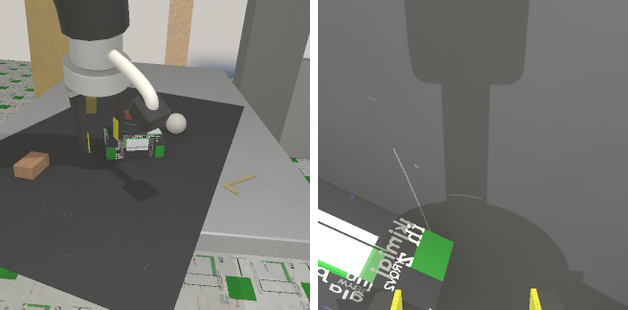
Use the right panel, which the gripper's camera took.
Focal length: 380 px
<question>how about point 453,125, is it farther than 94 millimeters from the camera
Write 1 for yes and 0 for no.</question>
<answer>1</answer>
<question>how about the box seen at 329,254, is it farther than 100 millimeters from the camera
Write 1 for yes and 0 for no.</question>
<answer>1</answer>
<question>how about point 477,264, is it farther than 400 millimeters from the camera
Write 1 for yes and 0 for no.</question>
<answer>0</answer>
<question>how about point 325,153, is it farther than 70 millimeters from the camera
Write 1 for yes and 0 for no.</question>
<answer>1</answer>
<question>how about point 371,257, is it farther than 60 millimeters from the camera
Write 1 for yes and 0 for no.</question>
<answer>1</answer>
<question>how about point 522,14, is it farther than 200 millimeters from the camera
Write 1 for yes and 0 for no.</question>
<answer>0</answer>
